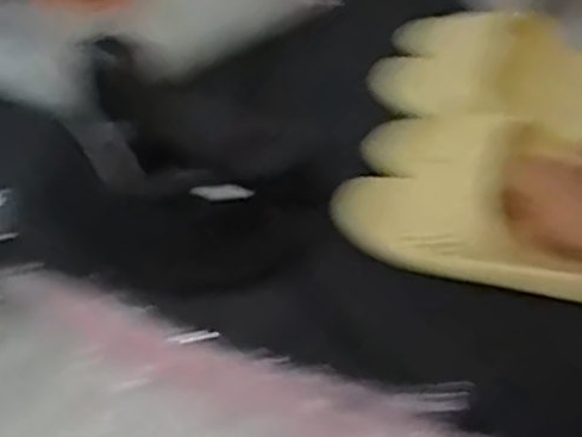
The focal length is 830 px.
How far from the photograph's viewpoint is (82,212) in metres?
0.69

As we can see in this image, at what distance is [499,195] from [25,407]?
0.39 metres

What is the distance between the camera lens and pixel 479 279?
0.63 m

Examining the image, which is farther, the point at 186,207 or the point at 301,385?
the point at 186,207

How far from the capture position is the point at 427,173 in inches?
27.89

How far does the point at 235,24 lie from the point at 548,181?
22.26 inches

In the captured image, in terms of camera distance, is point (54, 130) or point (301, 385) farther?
point (54, 130)

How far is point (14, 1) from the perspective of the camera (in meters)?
0.98

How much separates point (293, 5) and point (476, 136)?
1.428ft

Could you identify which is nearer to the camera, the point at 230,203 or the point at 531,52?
the point at 230,203

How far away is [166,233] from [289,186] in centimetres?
13.3

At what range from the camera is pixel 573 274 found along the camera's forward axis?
59.7 cm

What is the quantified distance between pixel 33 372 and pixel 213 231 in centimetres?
18.7

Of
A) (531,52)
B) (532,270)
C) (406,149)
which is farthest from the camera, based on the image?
(531,52)

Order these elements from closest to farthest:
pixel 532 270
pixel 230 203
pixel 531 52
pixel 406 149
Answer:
pixel 532 270 < pixel 230 203 < pixel 406 149 < pixel 531 52

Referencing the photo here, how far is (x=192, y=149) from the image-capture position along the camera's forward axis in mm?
735

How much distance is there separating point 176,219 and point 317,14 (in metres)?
0.51

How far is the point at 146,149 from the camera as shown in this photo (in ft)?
2.38

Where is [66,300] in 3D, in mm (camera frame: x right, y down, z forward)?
(-145, 54, 548)

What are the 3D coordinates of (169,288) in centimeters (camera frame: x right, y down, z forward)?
(-9.4, 5.5, 65.7)

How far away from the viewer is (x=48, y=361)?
517 millimetres

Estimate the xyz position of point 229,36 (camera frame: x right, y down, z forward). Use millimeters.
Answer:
(-79, -235, 1098)

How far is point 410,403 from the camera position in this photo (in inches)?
18.52
